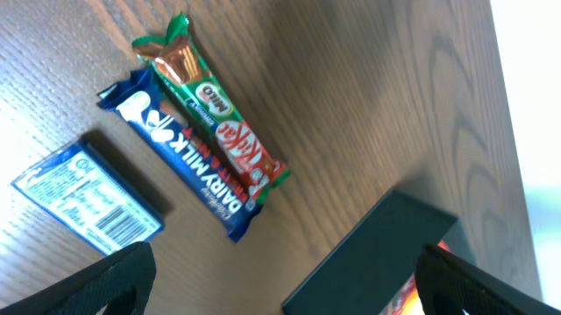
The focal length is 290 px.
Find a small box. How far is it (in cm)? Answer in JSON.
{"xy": [74, 186], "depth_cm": 16.2}
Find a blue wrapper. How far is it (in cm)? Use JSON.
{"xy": [133, 97], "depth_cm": 17.1}
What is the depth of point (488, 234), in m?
0.481
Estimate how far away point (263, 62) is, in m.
0.219
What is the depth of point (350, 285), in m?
0.268
